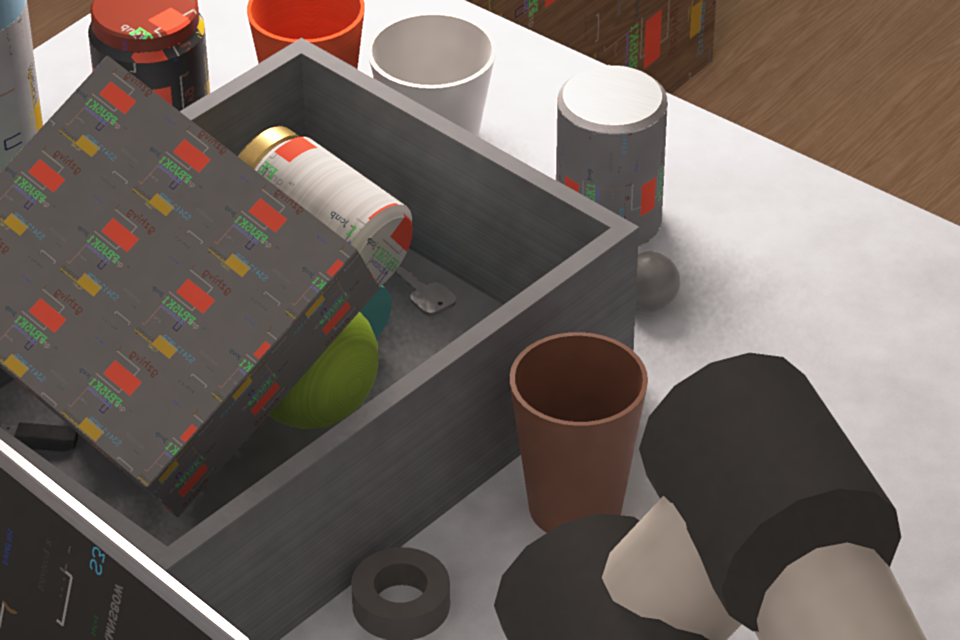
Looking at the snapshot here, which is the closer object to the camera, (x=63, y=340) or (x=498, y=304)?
(x=63, y=340)

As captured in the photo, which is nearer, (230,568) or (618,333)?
(230,568)

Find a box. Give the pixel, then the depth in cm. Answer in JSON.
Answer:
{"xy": [160, 285], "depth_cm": 163.6}

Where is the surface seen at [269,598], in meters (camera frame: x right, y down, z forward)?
(-0.122, 0.161, 1.634)

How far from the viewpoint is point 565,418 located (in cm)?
173.7

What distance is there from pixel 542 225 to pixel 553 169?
19.5cm

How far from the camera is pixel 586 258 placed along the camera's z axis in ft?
5.704

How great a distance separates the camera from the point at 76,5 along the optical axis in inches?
146.62

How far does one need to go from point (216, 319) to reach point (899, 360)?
48.2cm

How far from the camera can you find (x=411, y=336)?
1861mm

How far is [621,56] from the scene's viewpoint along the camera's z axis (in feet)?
11.218

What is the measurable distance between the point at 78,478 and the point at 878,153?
1.896 meters

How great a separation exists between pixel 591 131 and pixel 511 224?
8.6 cm

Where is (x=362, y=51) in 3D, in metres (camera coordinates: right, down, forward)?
(-0.088, -0.201, 2.107)

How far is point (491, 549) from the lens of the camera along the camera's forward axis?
171.8 cm

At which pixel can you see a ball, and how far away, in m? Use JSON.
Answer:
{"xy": [656, 281], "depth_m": 1.857}

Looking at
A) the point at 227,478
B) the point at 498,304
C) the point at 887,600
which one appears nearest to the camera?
the point at 887,600

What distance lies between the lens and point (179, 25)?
195.5 centimetres

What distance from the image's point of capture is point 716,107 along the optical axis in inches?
139.81
